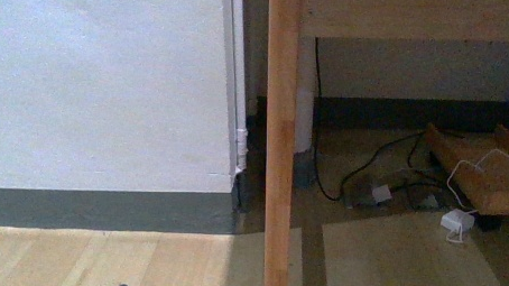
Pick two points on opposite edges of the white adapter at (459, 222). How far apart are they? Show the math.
Real span ≈ 6.6 cm
Edge pixels: (444, 215), (470, 228)
Span in the image = √((470 − 444)² + (228 − 215)²) = 29 px
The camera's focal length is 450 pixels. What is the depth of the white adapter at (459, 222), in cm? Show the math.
Distance from the camera = focal length × real span / span in the image = 450 × 6.6 / 29 = 102.4 cm
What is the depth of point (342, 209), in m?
1.145
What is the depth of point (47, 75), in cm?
91.7
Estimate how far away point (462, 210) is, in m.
1.131
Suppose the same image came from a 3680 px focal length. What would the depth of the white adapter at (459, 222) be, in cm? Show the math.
Distance from the camera = focal length × real span / span in the image = 3680 × 6.6 / 29 = 837.5 cm
